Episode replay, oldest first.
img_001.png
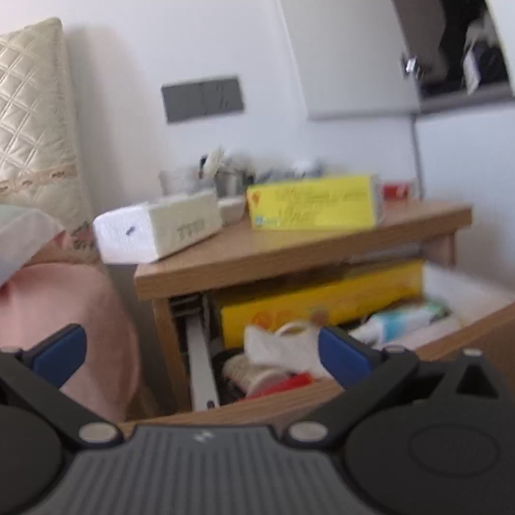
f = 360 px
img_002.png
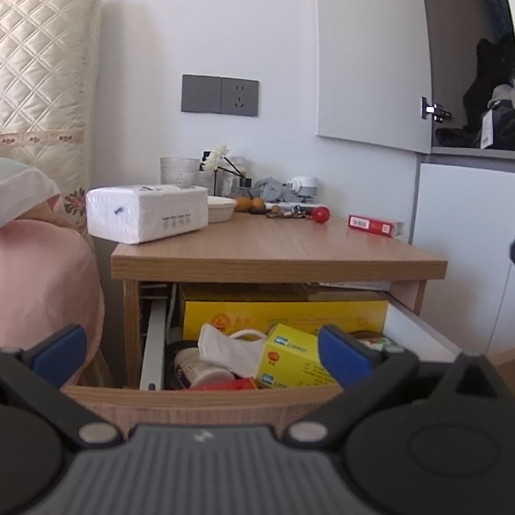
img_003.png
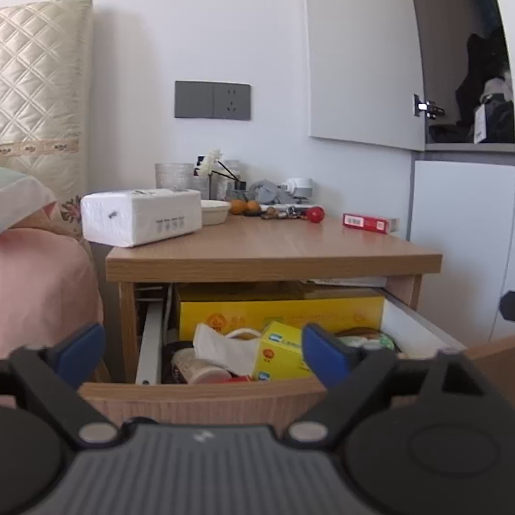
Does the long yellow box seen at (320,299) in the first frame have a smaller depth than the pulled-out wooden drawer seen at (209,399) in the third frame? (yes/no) No
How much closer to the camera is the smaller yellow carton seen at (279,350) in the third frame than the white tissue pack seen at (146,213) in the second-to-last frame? 5.9 centimeters
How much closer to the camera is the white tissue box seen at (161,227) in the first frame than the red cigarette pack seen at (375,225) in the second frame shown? 15.8 centimeters
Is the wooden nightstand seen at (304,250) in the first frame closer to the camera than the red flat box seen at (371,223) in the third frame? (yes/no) Yes
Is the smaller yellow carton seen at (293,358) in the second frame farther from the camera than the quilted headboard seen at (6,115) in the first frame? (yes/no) No
